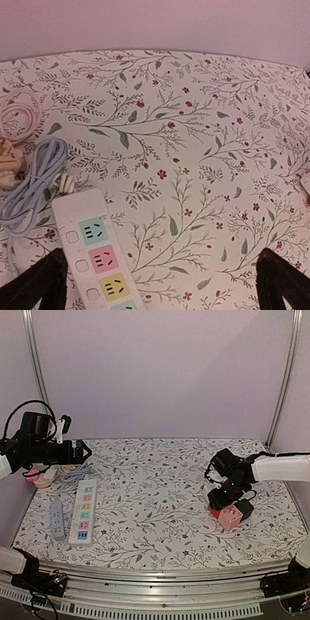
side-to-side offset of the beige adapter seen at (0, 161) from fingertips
left by 225 millimeters
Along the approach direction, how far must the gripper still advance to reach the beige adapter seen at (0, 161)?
~160 millimeters
